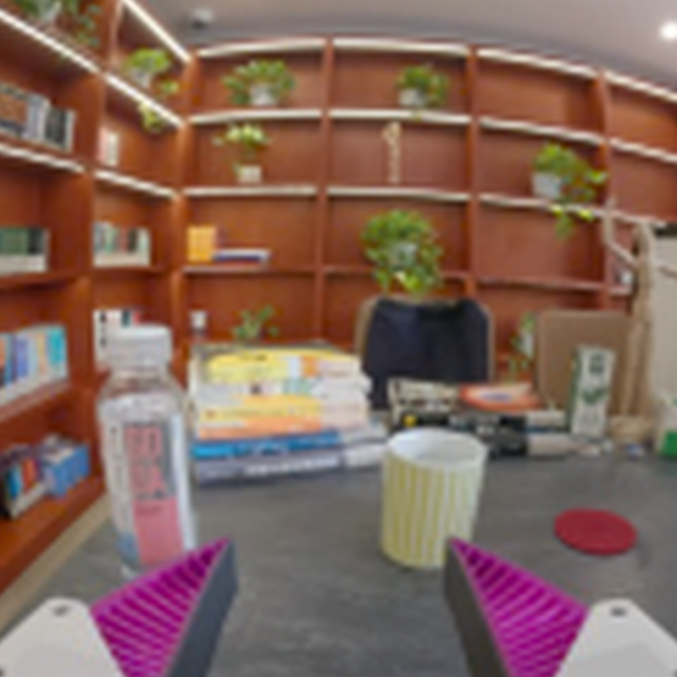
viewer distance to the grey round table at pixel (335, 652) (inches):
10
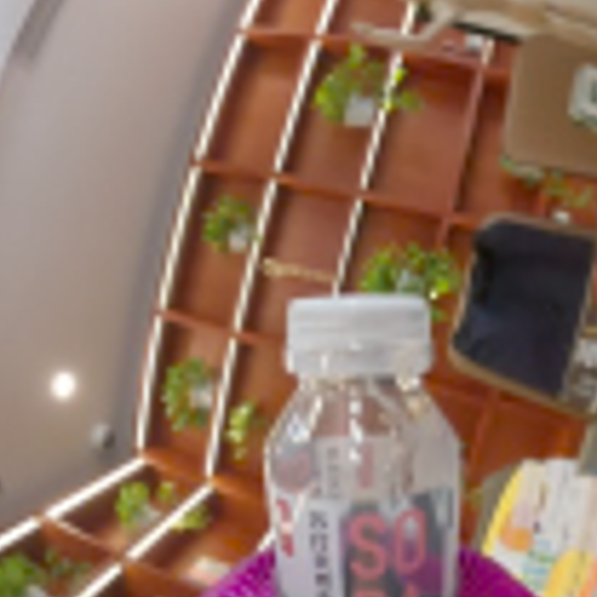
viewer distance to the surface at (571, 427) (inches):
84
